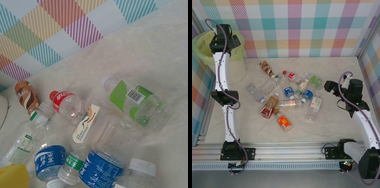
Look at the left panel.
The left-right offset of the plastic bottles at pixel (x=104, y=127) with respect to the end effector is 13 mm left.
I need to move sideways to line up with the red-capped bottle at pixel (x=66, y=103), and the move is 101 mm left.
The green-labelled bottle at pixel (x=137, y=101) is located 198 mm from the end effector's fingertips.
